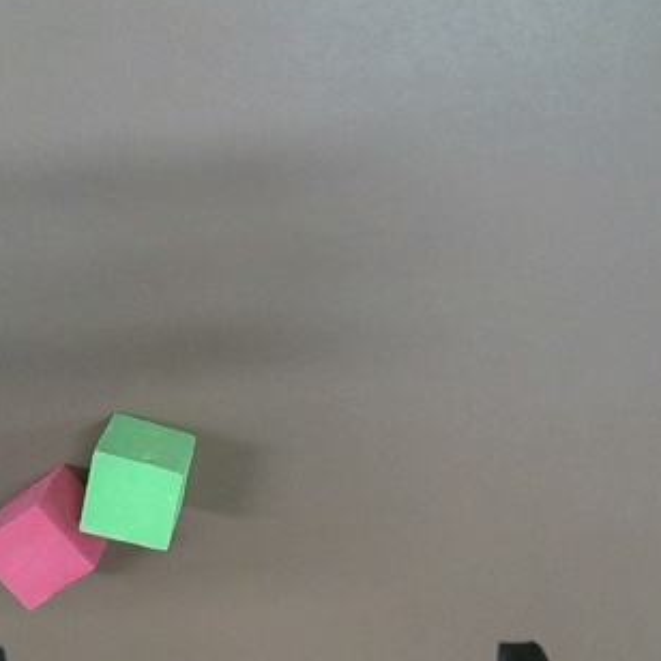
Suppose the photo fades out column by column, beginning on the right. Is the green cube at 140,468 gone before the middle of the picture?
no

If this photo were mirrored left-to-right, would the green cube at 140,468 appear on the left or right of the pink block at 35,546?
left

